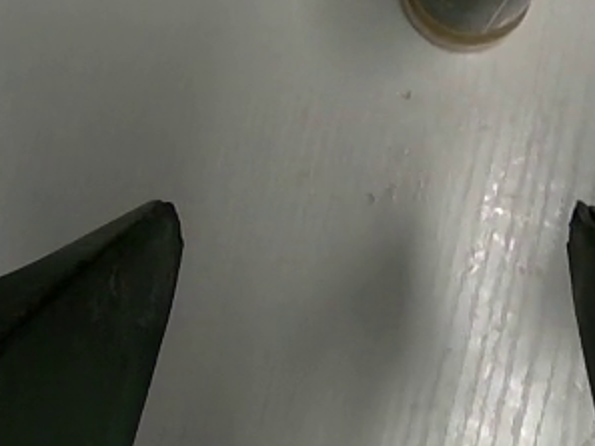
> Is the point at <455, 223> at less than 40 centimetres from the camera?
yes
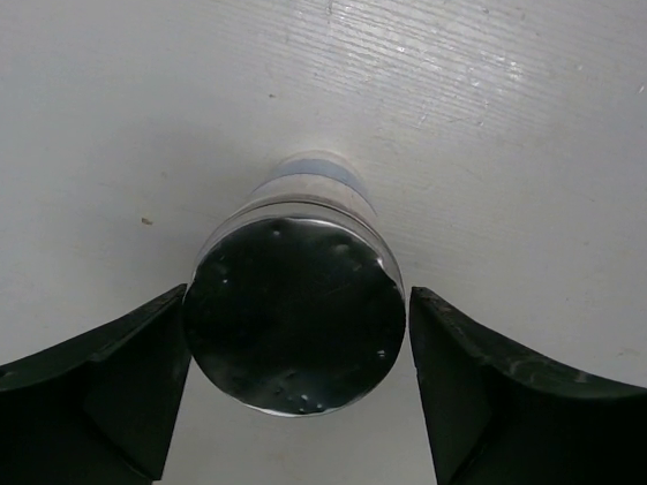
> Is the point at <328, 441> at less than 66 centimetres from the camera?
yes
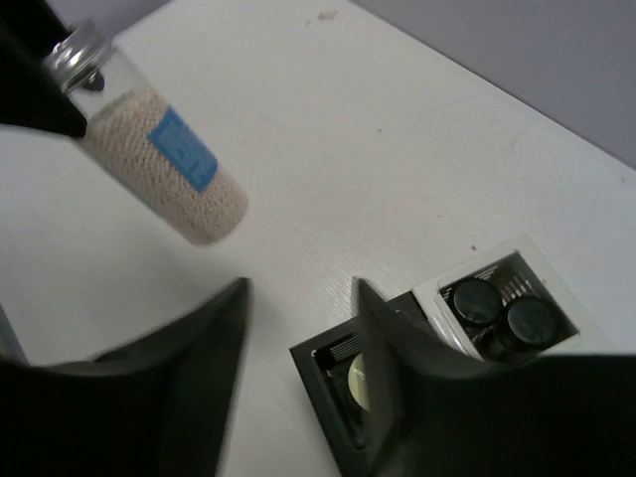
> Is the point at <477, 364> at less than 20 centimetres from the camera?
yes
